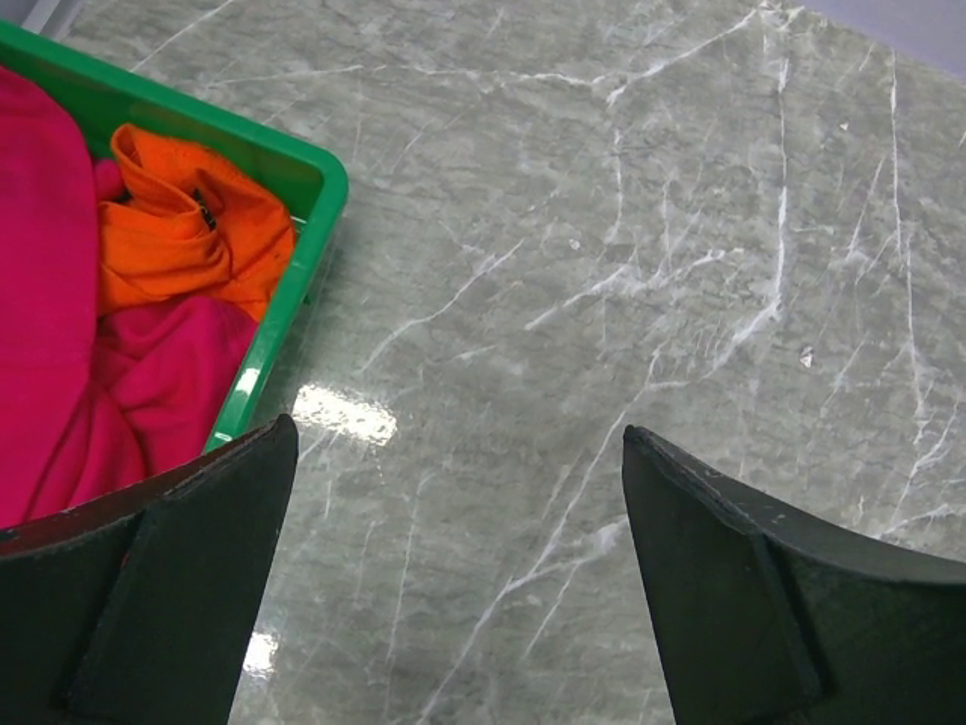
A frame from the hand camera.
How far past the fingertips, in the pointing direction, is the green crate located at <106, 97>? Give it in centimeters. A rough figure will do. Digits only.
20

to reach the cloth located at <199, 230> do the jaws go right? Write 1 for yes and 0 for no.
0

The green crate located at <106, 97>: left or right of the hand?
left

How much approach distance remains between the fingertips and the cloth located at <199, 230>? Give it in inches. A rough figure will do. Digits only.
6

